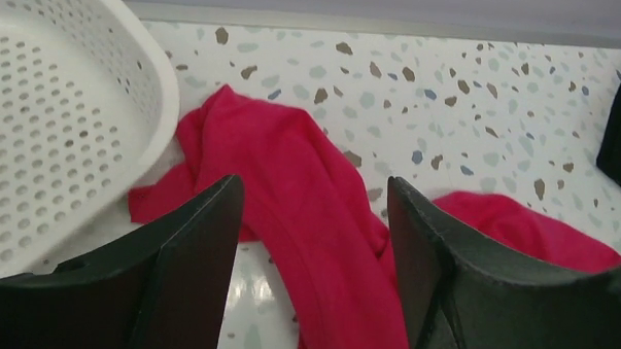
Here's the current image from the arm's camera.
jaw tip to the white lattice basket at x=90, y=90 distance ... 265 mm
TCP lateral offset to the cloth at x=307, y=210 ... left by 14 mm
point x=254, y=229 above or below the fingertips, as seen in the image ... below
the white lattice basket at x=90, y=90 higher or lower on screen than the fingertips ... higher
